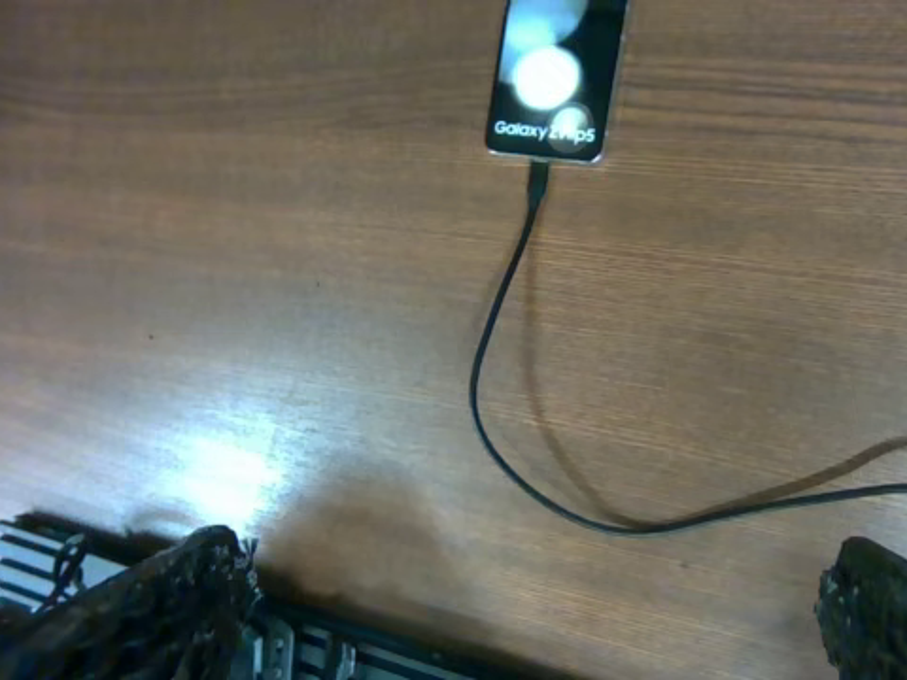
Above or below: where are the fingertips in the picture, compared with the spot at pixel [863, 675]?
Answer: Above
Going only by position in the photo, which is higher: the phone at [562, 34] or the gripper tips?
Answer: The phone at [562, 34]
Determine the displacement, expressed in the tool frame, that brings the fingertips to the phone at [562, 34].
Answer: 0.9 centimetres to the right, 8.4 centimetres up and 30.5 centimetres forward
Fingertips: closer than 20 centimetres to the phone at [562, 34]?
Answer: No
